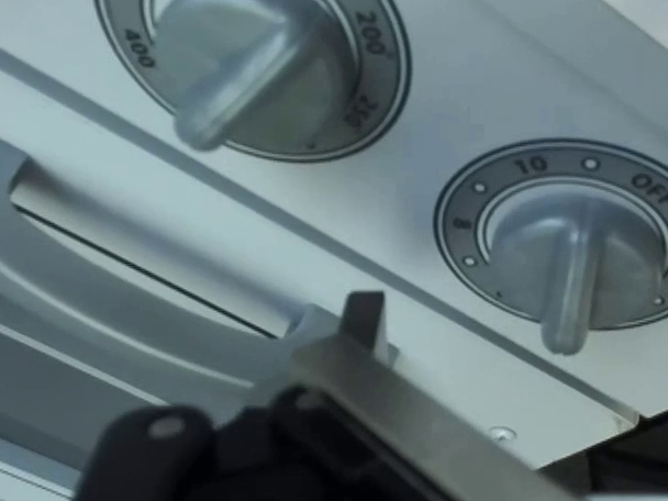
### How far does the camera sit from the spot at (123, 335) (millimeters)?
184

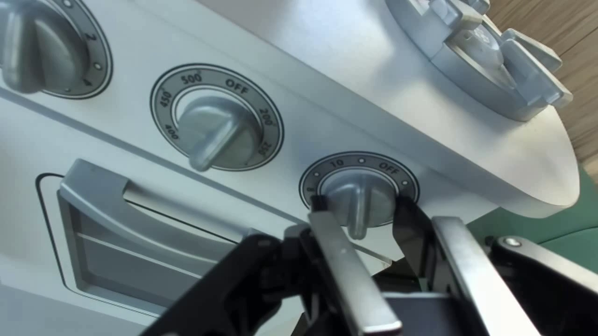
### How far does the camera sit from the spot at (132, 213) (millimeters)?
177

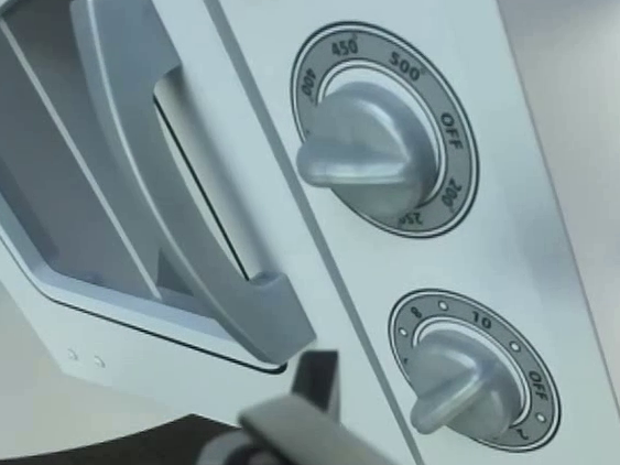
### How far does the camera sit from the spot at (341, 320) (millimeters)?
258

